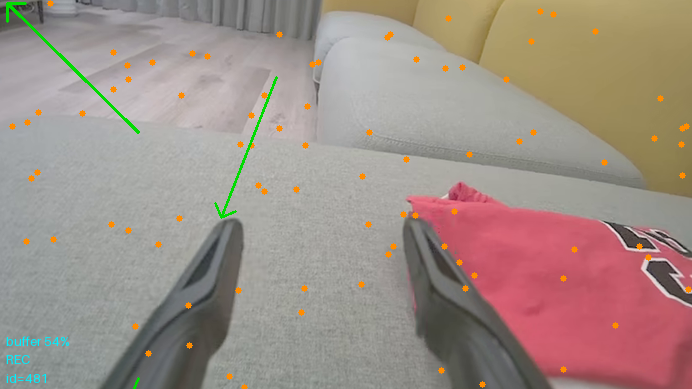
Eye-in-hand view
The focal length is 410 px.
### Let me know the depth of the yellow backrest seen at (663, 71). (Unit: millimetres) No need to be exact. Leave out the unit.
808

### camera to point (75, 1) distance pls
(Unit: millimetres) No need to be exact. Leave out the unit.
2752

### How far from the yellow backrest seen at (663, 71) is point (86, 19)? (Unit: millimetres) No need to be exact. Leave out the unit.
3319

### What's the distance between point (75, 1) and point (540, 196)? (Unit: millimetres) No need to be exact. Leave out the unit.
3438

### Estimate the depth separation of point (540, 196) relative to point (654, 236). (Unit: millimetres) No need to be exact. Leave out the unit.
137

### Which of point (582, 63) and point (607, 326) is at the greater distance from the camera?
point (582, 63)

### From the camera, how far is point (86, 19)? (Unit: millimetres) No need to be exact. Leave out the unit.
2783

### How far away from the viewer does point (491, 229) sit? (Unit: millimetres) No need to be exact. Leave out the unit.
258

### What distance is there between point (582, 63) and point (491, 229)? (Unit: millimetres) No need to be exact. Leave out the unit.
997

